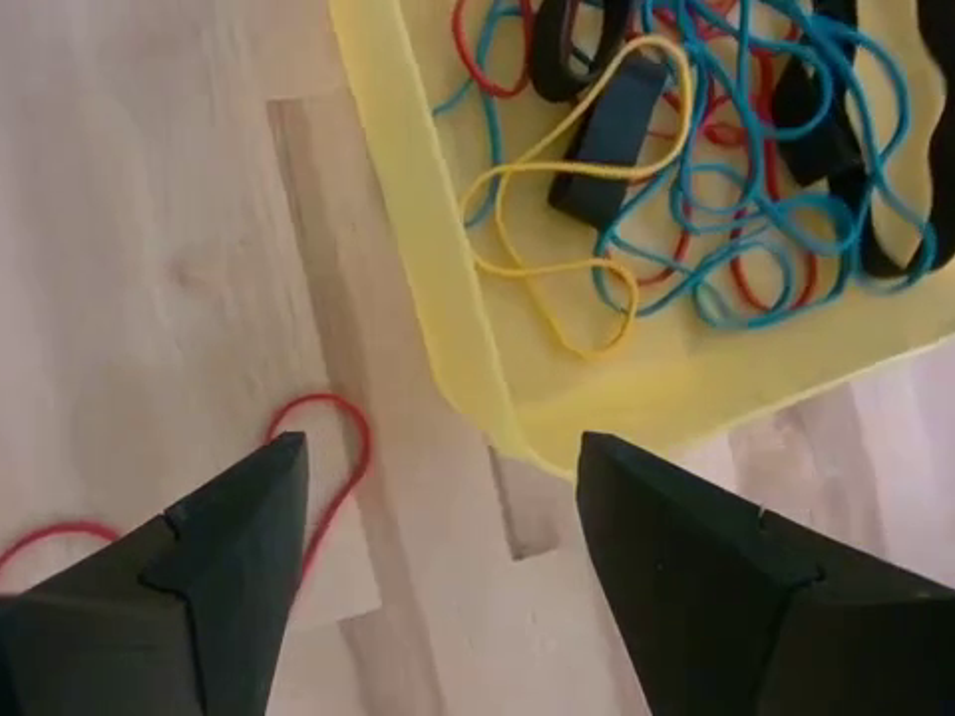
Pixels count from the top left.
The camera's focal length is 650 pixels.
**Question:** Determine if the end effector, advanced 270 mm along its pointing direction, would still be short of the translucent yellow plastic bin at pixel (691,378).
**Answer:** No

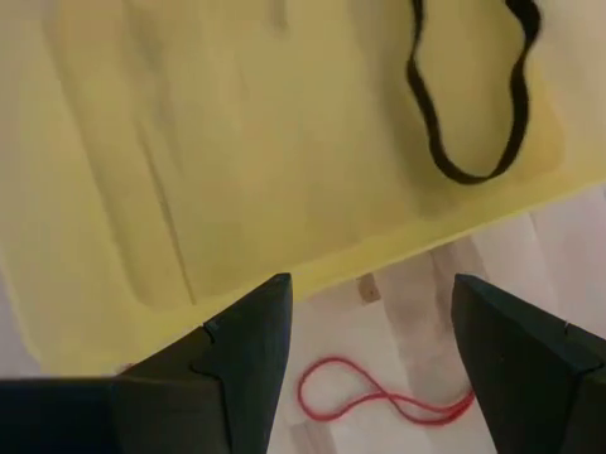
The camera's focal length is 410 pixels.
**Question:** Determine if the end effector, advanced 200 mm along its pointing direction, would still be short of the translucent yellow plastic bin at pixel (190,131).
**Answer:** No

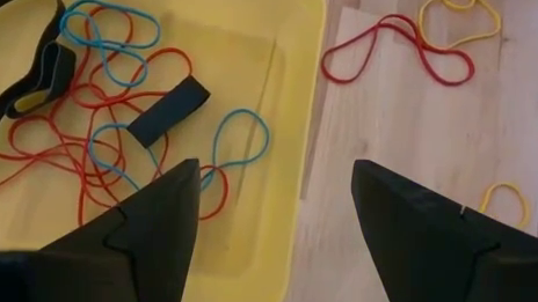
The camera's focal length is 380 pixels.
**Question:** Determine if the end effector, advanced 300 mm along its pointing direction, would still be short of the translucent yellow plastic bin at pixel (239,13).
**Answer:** No

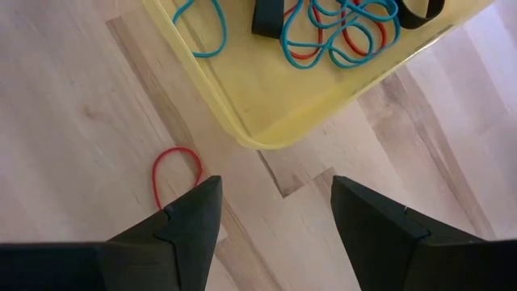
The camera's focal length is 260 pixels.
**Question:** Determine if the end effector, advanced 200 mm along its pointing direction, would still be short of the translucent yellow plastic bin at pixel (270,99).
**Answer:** No

